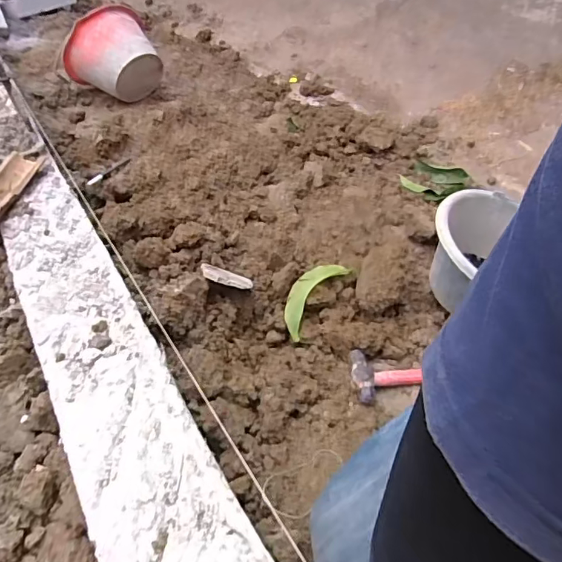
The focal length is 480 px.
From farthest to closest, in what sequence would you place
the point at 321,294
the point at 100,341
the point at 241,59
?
the point at 241,59
the point at 321,294
the point at 100,341

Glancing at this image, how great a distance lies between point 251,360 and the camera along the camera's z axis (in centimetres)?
80.3

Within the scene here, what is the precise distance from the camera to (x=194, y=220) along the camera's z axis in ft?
3.124

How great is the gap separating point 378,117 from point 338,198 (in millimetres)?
503

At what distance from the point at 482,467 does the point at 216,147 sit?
1.181 meters

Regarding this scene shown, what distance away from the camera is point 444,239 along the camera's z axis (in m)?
0.790

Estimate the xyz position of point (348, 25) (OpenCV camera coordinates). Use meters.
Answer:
(0.281, -1.069, 1.843)

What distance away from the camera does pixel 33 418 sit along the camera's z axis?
0.683m

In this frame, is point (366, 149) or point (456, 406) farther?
point (366, 149)

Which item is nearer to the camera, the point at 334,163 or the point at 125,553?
the point at 125,553

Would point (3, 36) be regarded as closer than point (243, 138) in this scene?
No

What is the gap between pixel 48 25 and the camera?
1.738 meters

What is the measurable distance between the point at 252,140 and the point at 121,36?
461 millimetres

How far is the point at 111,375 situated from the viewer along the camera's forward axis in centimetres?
61.9

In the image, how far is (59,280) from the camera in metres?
0.726

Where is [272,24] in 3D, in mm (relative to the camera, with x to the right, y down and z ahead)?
(-38, -1097, 1908)

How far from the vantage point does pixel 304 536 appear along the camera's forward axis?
2.016ft

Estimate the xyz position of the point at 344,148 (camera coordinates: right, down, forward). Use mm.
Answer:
(179, -378, 1300)

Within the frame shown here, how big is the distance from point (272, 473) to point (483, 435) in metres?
0.517

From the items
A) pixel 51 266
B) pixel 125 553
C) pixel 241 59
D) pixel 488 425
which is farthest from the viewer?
pixel 241 59

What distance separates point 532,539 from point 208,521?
1.222 ft

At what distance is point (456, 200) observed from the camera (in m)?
0.849

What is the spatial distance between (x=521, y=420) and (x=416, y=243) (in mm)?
881
